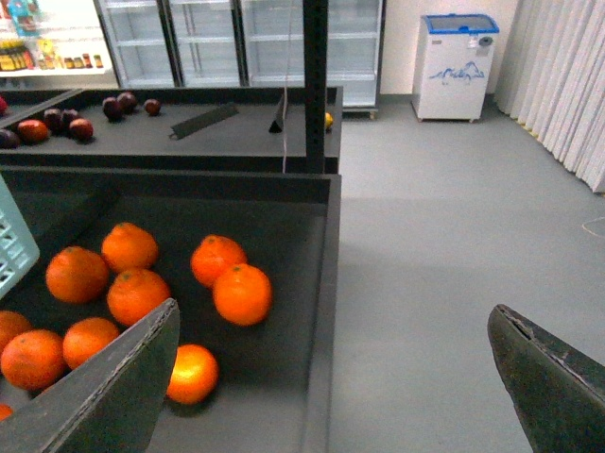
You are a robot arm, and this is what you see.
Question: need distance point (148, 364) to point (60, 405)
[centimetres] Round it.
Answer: 2 centimetres

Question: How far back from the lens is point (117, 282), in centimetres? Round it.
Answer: 59 centimetres

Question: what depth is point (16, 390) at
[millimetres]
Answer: 514 millimetres

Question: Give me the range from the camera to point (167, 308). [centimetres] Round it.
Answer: 9 centimetres

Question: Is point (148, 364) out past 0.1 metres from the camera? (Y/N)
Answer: N

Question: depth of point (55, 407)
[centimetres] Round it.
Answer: 6 centimetres

